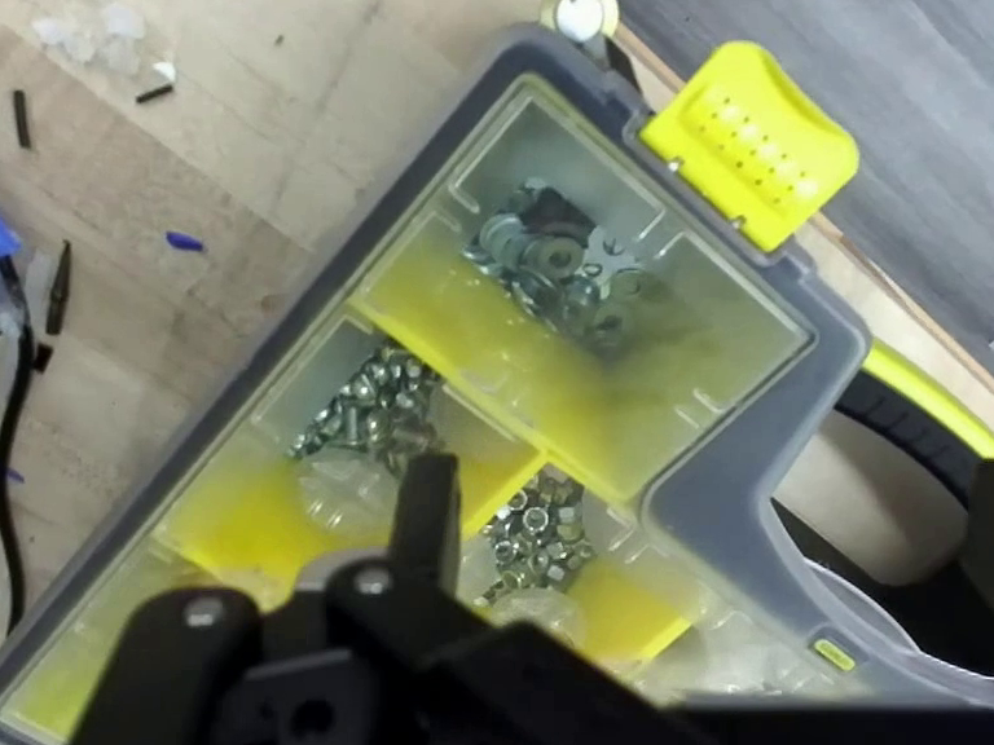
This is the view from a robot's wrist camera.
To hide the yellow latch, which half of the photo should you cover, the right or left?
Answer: right
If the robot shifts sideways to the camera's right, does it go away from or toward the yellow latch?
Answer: toward
